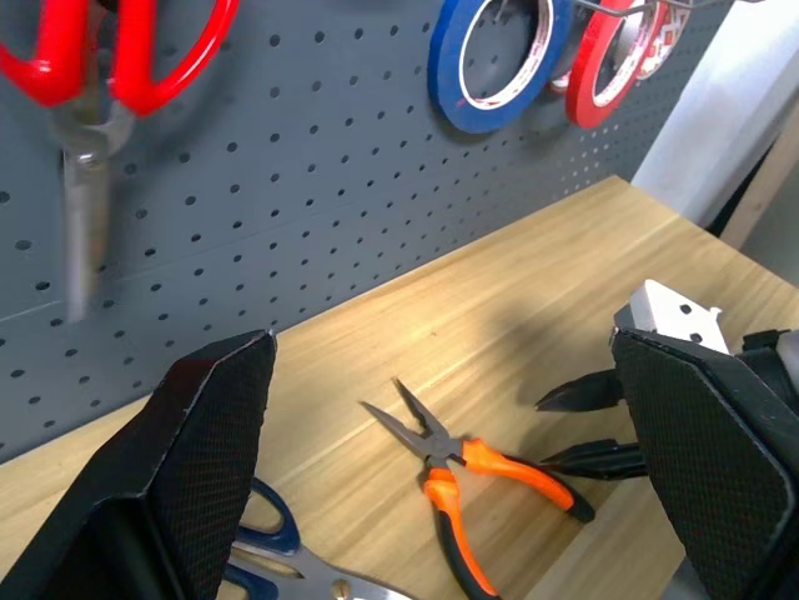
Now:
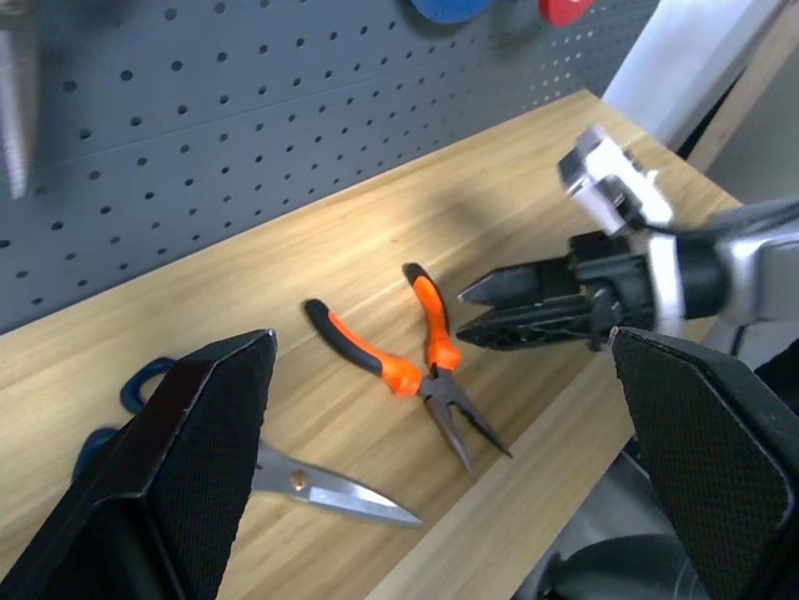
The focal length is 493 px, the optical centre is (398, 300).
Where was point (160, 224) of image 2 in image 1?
[212, 326]
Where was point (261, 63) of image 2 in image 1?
[309, 179]
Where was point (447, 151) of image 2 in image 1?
[483, 242]
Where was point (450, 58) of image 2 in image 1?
[483, 159]
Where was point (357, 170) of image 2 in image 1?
[396, 265]
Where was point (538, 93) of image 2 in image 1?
[569, 182]
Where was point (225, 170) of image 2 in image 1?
[273, 274]
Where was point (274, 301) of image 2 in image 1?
[319, 397]
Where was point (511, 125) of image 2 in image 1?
[544, 214]
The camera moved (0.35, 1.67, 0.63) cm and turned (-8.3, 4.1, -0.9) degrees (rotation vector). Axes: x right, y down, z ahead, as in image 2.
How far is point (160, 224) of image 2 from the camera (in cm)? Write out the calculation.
Same point in image 1: (212, 326)
Lens distortion: small
With the camera's turn undone = (212, 326) rotated by (8.3, -4.1, 0.9) degrees = (170, 251)
Parallax in y = 251 - 224 = 27 px
Pixels from centre = 251 - 300 = -49 px
Depth = (focal length × move down - pixels from centre × move ahead) / parallax = (493 × 1.67 - (-49) × 0.63) / 27 = (823.31 - (-30.87)) / 27 = 854.18 / 27 = 31.6 cm
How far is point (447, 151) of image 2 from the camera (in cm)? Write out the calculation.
Same point in image 1: (483, 242)
Lens distortion: small
With the camera's turn undone = (483, 242) rotated by (8.3, -4.1, 0.9) degrees = (450, 170)
Parallax in y = 170 - 151 = 19 px
Pixels from centre = 170 - 300 = -130 px
Depth = (focal length × move down - pixels from centre × move ahead) / parallax = (493 × 1.67 - (-130) × 0.63) / 19 = (823.31 - (-81.9)) / 19 = 905.21 / 19 = 47.6 cm
